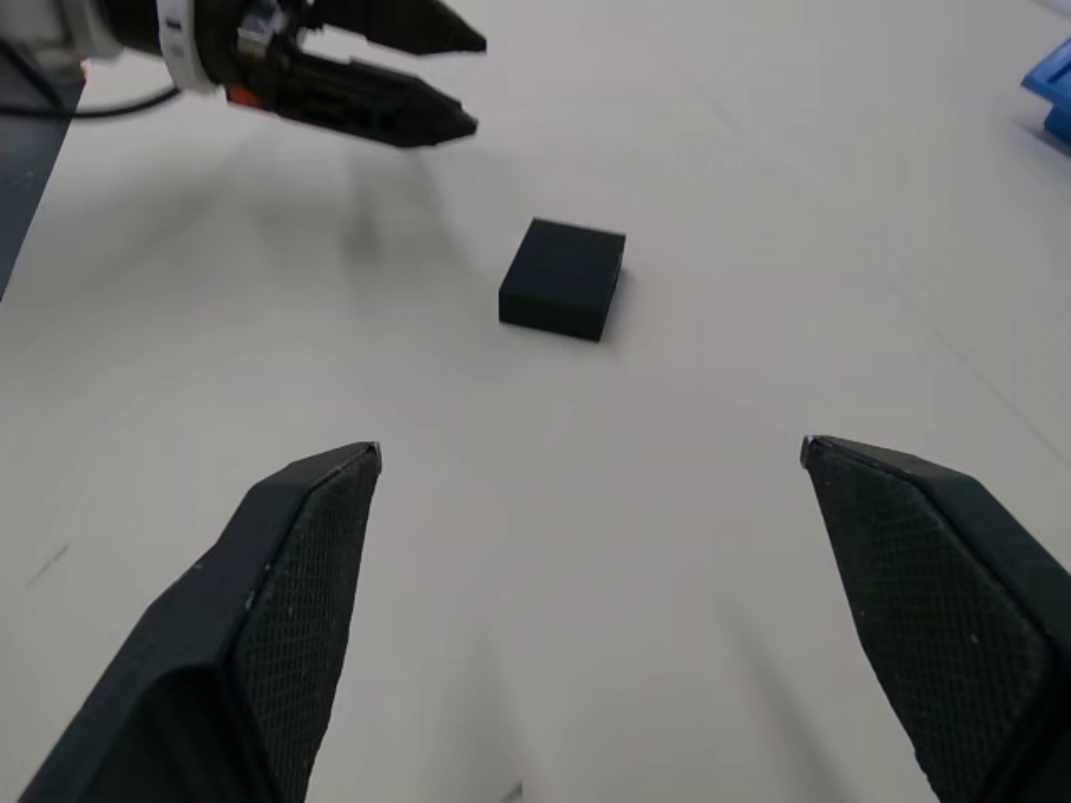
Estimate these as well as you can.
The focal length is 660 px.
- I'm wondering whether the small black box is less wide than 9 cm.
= Yes
